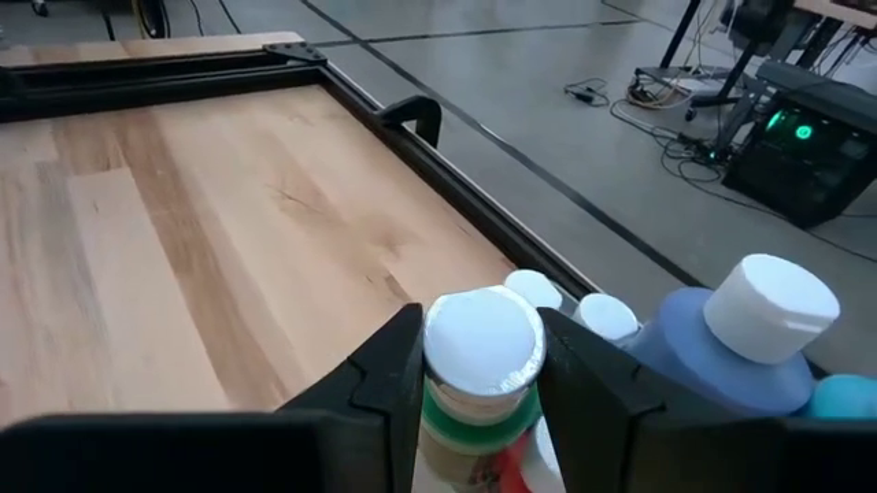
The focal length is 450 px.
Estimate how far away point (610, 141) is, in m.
2.628
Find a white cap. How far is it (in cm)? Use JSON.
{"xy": [772, 307], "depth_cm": 12.3}
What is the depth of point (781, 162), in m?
2.272
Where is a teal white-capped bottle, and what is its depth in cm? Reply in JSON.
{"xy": [844, 395], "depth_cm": 13.2}
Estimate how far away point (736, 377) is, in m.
0.132
